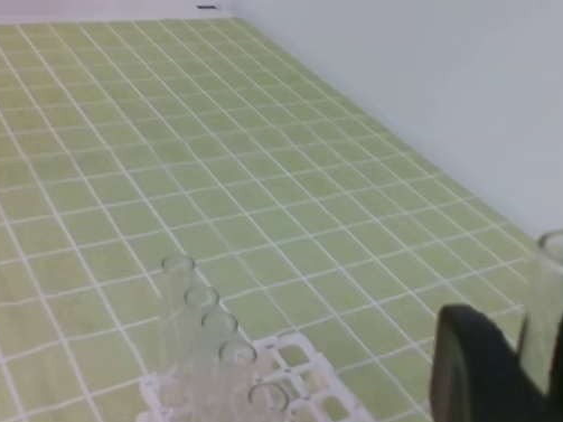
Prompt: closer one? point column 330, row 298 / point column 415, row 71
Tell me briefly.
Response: Point column 330, row 298 sits closer.

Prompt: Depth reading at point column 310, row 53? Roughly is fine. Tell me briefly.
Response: Depth: 927 millimeters.

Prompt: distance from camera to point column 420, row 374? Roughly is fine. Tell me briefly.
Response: Its depth is about 490 millimeters.

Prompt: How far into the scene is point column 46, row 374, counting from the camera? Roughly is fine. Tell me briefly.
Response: It's about 423 millimeters away.

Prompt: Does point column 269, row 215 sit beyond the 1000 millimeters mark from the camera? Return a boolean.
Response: False

